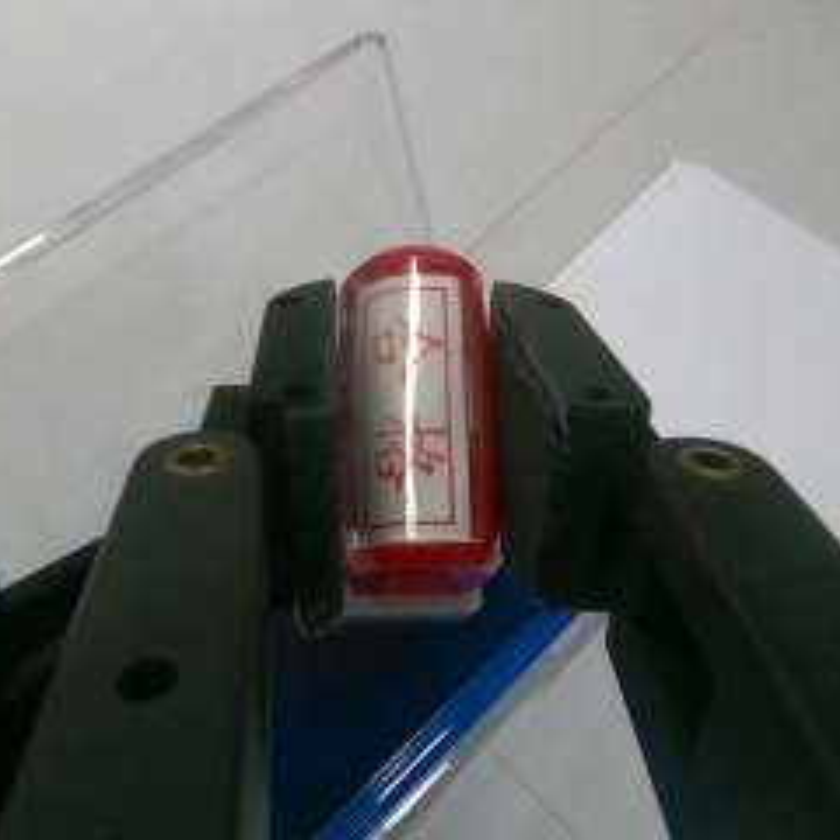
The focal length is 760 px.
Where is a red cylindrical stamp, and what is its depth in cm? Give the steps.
Location: (414, 334)
Opposite edges: (411, 246), (424, 592)
Apparent span = sqrt((424 - 411)^2 + (592 - 246)^2) = 346 px
True span: about 5.0 cm
Depth = focal length * true span / apparent span = 760 * 5.0 / 346 = 11.0 cm
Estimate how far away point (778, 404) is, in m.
0.23
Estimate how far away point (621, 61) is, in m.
0.29
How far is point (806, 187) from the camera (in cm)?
26.6
